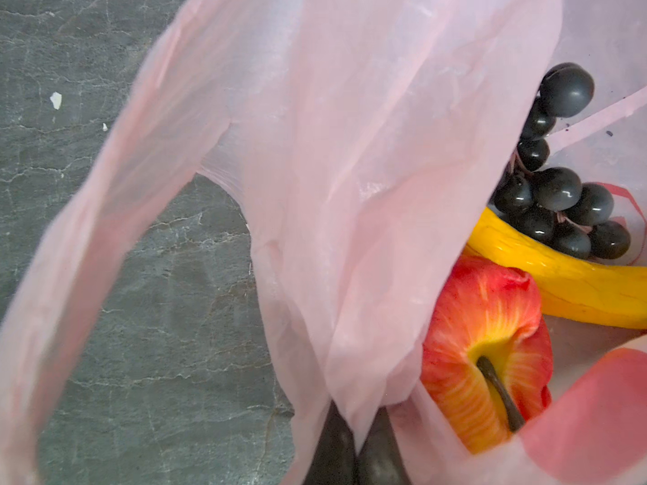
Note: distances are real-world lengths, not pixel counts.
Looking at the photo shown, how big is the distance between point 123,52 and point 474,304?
0.762ft

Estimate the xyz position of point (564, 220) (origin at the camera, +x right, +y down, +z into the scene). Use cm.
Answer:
(11.9, -1.0, 13.7)

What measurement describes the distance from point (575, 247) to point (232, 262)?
0.17 meters

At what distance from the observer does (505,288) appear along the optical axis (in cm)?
11.0

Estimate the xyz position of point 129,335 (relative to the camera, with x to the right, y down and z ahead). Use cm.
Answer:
(-9.4, 4.2, 16.3)

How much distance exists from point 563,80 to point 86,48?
0.848ft

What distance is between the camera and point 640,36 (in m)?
0.16

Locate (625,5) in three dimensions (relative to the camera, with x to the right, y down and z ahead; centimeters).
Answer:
(19.5, -14.3, 16.7)

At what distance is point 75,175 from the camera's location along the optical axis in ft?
0.59

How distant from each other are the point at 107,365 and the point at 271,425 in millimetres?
84

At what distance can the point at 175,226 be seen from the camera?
0.17 meters

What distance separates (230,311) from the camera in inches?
6.31

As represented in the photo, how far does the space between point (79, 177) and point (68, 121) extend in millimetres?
34

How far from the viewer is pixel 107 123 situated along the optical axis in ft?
0.60

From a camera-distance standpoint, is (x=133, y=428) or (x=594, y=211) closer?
(x=594, y=211)

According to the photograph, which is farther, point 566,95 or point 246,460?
point 246,460

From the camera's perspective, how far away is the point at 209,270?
16.5 centimetres

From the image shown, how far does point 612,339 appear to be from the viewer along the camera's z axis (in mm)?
138

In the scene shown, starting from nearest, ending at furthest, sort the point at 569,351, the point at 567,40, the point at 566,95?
the point at 566,95
the point at 569,351
the point at 567,40

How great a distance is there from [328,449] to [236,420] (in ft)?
0.33

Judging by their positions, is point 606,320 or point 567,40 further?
point 567,40

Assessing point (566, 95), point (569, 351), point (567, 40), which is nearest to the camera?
point (566, 95)

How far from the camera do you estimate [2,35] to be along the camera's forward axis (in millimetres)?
201
